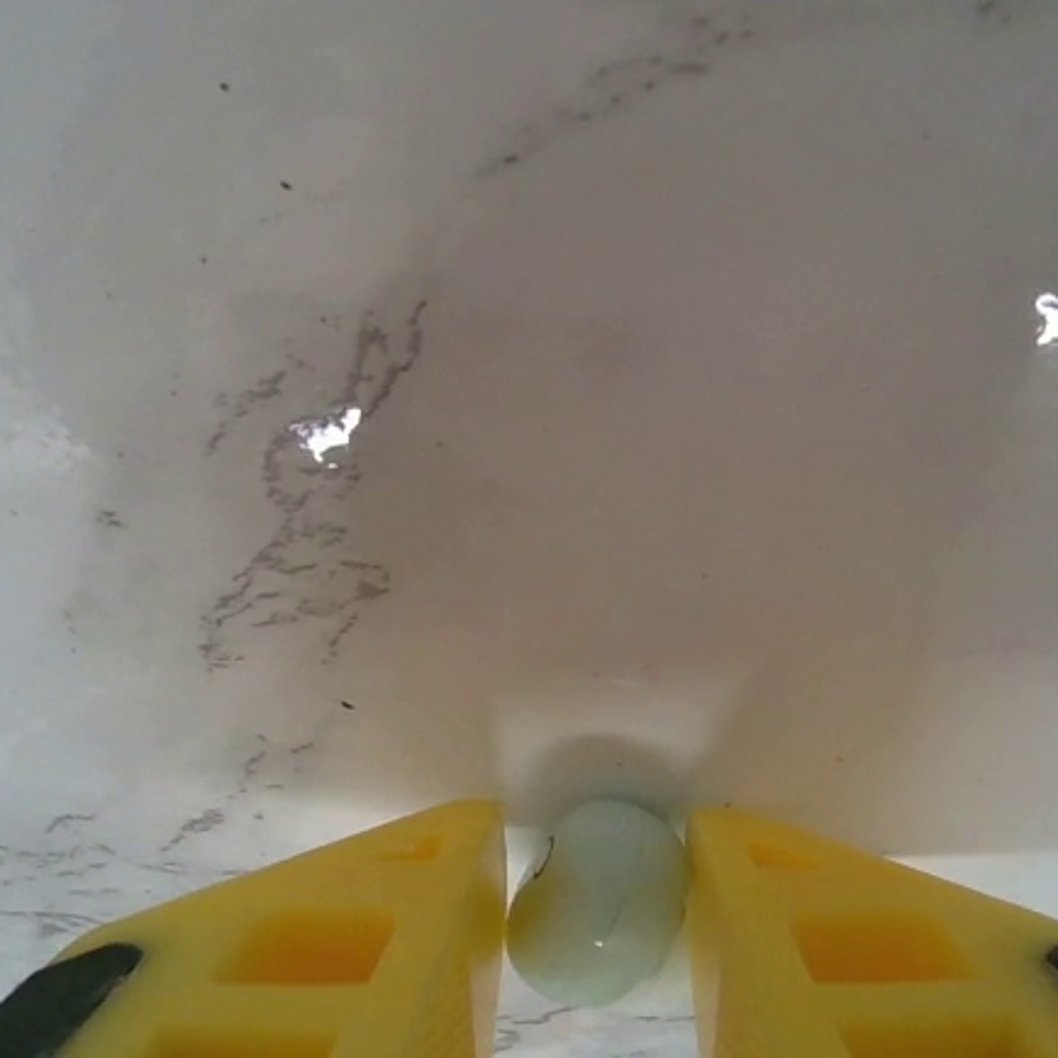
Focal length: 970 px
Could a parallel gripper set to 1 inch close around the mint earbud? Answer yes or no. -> yes
